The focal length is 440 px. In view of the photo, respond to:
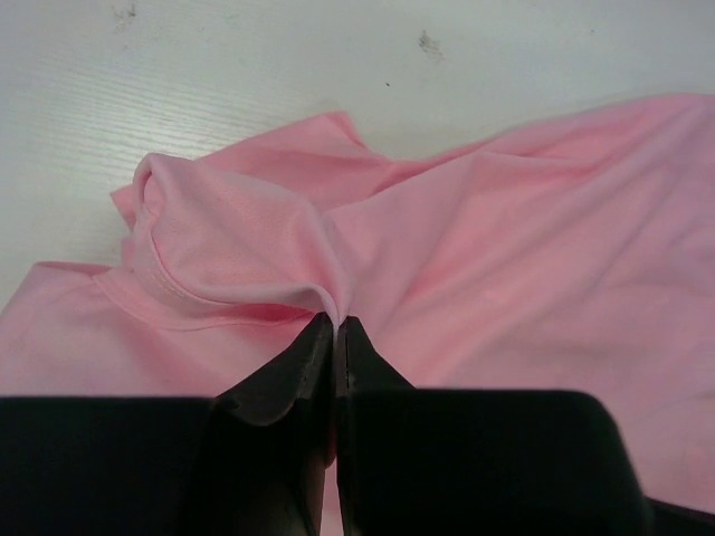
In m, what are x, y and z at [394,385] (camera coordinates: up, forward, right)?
(-0.021, 0.084, 0.008)

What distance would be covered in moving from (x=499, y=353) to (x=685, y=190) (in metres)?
0.22

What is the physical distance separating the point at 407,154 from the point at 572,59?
6.26 inches

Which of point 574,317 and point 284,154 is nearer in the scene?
point 284,154

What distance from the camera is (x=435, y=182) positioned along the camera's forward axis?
0.955ft

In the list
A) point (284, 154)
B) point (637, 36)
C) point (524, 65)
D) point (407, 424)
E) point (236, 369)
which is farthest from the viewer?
point (637, 36)

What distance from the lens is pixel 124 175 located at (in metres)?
0.26

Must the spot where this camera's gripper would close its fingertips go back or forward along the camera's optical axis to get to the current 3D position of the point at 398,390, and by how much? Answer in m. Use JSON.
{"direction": "back", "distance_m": 0.114}

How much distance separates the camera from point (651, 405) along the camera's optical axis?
34.3 cm

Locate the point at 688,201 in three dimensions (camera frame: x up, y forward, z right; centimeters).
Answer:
(6.0, 35.5, 27.7)

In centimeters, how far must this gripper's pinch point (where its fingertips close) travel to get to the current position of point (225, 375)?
12.6

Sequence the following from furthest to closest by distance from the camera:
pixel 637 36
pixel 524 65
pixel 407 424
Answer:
pixel 637 36 > pixel 524 65 > pixel 407 424

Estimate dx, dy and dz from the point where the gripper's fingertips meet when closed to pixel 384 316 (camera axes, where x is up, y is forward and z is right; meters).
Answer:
(-0.009, 0.126, 0.026)

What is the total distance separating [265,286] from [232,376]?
9.2cm

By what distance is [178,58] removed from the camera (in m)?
0.27

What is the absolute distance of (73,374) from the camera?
0.24 meters

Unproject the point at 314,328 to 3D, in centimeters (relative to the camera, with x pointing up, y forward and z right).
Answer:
(-1.5, 12.5, -1.1)

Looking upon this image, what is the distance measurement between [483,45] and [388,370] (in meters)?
0.30

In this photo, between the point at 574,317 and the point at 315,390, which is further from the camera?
the point at 574,317

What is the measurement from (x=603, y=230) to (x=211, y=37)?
0.31 meters

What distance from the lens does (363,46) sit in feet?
0.97

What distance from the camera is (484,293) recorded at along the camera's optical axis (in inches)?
12.01

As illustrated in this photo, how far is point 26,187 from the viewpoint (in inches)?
9.75

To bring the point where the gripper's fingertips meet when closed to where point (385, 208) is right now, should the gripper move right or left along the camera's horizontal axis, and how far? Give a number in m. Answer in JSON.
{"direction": "right", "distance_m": 0.026}

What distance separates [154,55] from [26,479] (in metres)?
0.29

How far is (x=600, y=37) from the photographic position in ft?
1.11

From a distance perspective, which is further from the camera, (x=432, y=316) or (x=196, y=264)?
(x=432, y=316)
